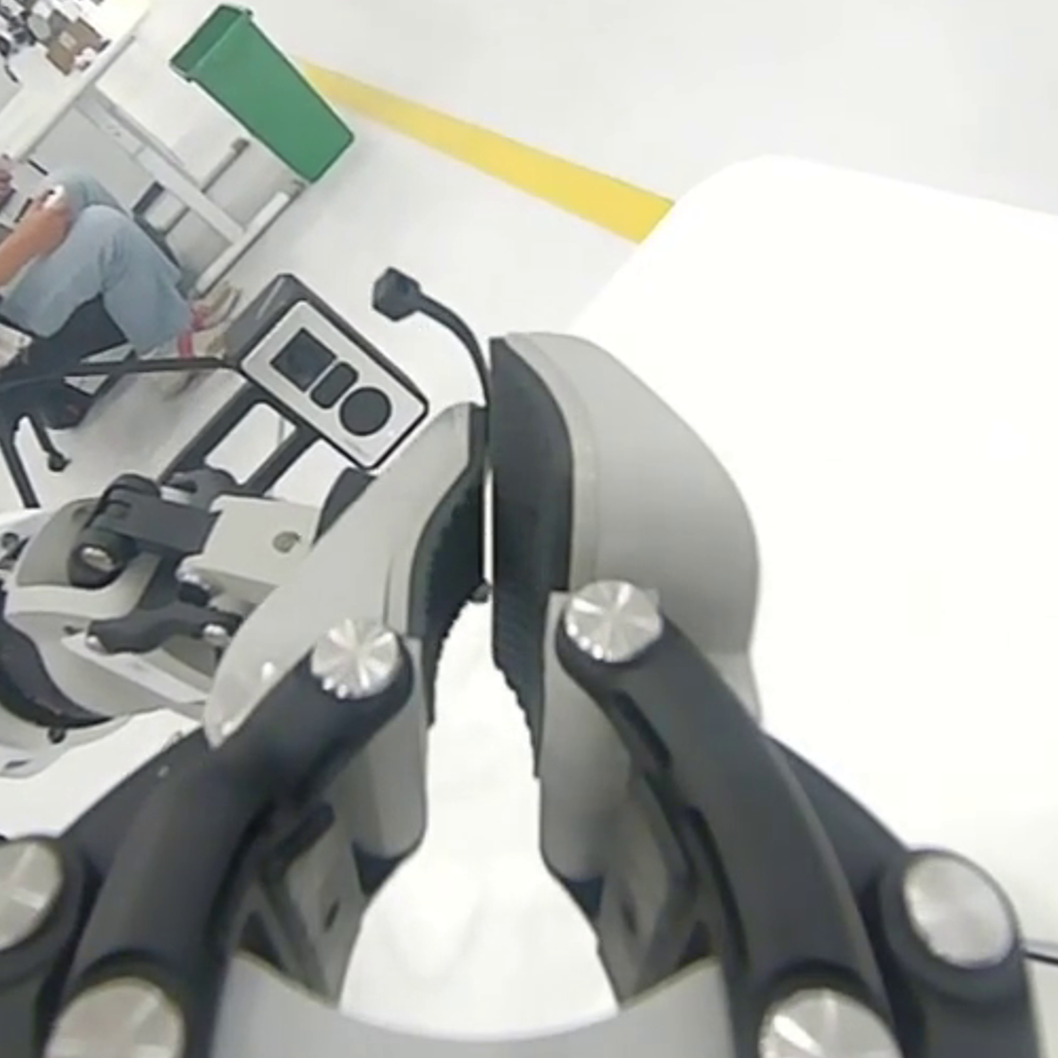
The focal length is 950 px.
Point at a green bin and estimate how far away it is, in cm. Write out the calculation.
Location: (225, 60)
Edges: (199, 30), (337, 155)
Span in the image = √((337 − 199)² + (155 − 30)²) = 186 px
Physical span ≈ 49.5 cm
Depth = focal length × physical span / span in the image = 950 × 49.5 / 186 = 252.8 cm
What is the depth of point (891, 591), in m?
0.343
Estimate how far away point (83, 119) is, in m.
2.654
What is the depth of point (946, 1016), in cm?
6.3
